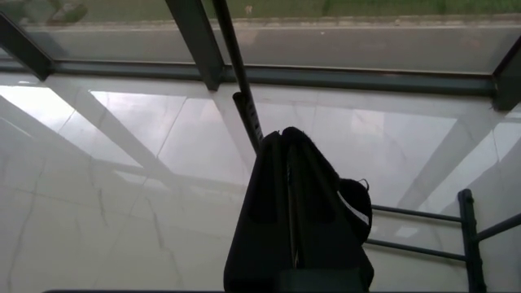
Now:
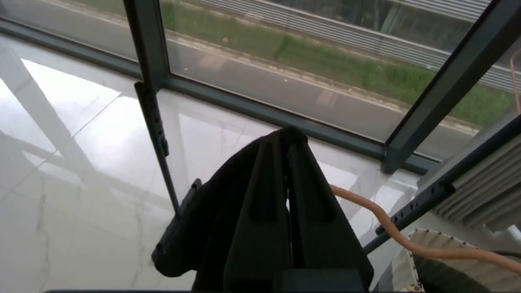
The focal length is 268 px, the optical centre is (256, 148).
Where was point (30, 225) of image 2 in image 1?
[153, 242]
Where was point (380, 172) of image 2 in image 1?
[493, 111]
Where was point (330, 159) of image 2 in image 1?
[420, 109]
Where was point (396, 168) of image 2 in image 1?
[516, 102]
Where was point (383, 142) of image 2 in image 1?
[490, 73]
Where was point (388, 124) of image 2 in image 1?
[493, 48]
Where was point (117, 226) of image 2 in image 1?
[226, 230]
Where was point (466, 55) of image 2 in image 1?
out of view
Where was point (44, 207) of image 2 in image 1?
[158, 224]
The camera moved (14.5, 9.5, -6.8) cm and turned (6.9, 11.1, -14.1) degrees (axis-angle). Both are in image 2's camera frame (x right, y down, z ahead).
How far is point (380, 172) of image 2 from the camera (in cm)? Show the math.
Same point in image 1: (493, 111)
Lens distortion: small
Corrected for the turn = (493, 111) rotated by (-6.9, -11.1, 14.1) degrees = (412, 191)
Disparity in x = 412 - 380 = 32 px
Pixels from centre = 412 - 256 = 156 px
Depth = (focal length × move right - pixels from centre × move ahead) / disparity = (268 × 14.5 - 156 × (-6.8)) / 32 = (3886 - (-1060.8)) / 32 = 4946.8 / 32 = 154.6 cm
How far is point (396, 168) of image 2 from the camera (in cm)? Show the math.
Same point in image 1: (516, 102)
Lens distortion: small
Corrected for the turn = (516, 102) rotated by (-6.9, -11.1, 14.1) degrees = (430, 188)
Disparity in x = 430 - 396 = 34 px
Pixels from centre = 430 - 256 = 174 px
Depth = (focal length × move right - pixels from centre × move ahead) / disparity = (268 × 14.5 - 174 × (-6.8)) / 34 = (3886 - (-1183.2)) / 34 = 5069.2 / 34 = 149.1 cm
